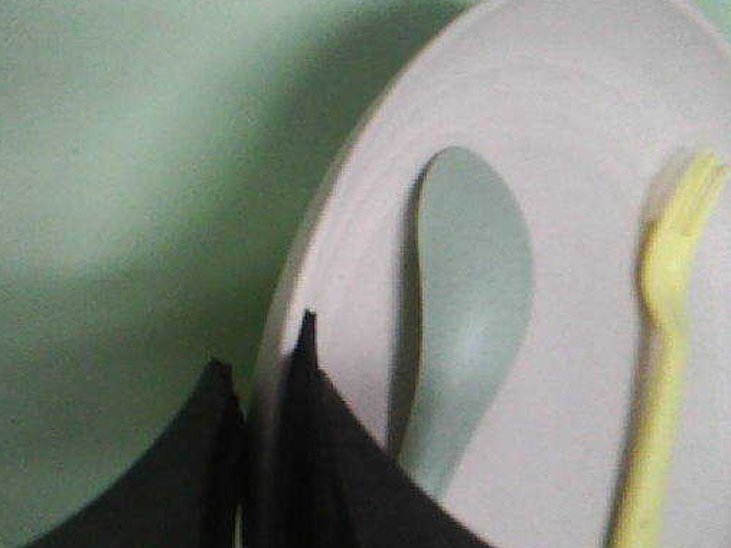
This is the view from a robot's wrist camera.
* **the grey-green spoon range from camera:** 19cm.
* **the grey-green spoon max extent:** 8cm.
